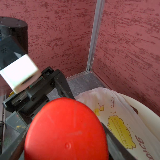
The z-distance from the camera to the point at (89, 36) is 679 mm.
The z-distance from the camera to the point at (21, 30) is 136 mm.
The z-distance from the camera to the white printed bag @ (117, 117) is 319 mm.
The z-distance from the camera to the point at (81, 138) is 67 mm.
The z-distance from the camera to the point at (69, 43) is 623 mm.
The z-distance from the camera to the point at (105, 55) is 680 mm.
